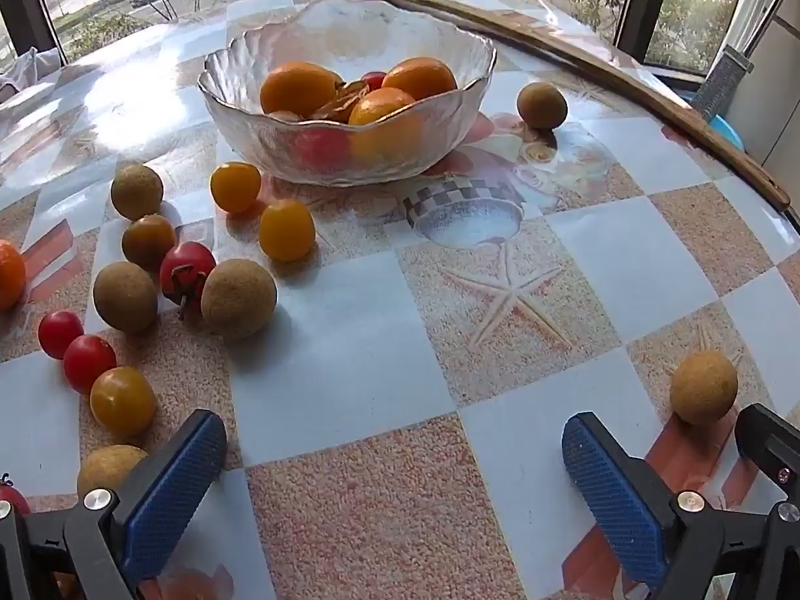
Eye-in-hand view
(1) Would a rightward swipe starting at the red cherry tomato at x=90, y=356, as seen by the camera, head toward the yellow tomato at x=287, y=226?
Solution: Yes.
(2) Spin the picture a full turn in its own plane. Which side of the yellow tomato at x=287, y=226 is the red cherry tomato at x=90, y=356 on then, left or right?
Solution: Left.
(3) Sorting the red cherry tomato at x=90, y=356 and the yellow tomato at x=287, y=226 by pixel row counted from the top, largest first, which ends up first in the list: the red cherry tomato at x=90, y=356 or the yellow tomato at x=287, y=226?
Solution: The red cherry tomato.
